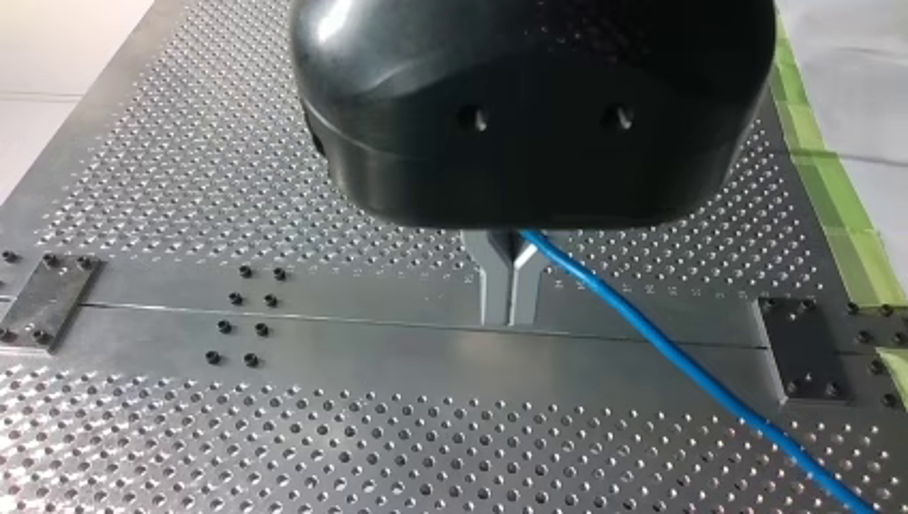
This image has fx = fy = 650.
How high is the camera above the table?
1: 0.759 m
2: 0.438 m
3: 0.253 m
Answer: 2
